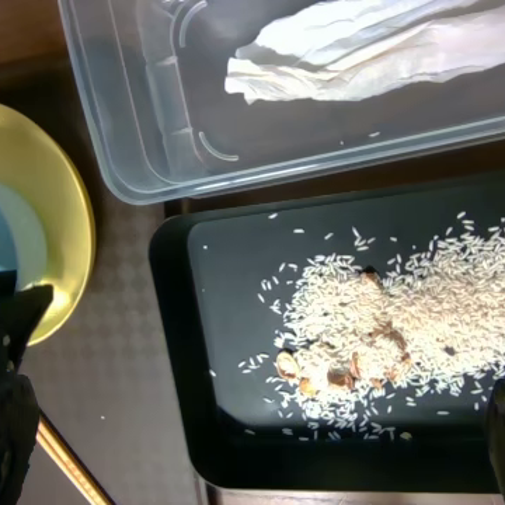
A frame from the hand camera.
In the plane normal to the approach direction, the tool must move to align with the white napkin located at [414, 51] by 8.5 centimetres right and 6.8 centimetres up.
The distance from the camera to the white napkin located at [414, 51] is 24.5 centimetres.
